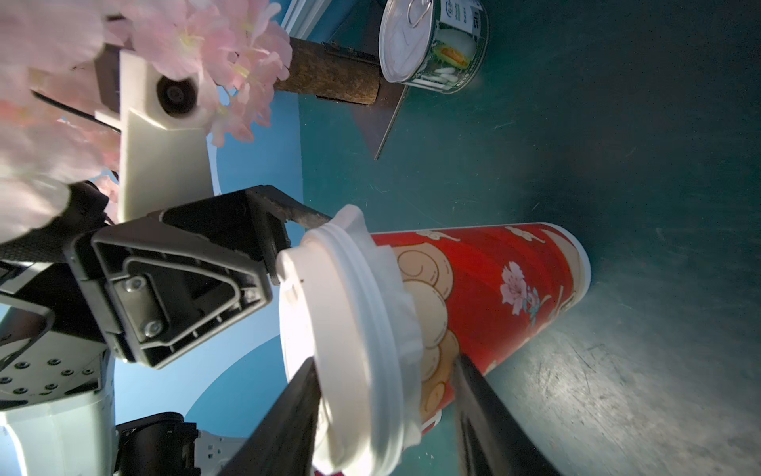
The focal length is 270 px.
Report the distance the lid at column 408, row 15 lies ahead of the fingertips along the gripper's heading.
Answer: 20.8cm
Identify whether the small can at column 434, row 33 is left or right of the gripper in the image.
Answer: Right
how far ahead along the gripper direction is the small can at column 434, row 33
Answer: 17.7cm
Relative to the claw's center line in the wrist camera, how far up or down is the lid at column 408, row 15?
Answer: 13.6cm up
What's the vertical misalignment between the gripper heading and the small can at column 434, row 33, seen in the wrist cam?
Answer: 12.0cm up
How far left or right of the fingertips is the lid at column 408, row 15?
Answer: 2.1cm right
